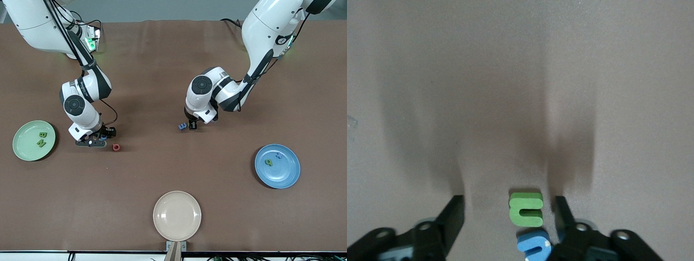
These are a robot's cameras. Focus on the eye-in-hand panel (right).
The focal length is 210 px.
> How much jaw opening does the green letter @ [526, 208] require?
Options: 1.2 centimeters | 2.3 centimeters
2.3 centimeters
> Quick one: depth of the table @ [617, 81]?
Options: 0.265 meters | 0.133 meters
0.133 meters
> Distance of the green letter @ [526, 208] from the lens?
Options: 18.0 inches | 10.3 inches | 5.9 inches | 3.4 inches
5.9 inches
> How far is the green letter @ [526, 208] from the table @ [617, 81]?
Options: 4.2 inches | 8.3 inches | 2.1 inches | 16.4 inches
4.2 inches
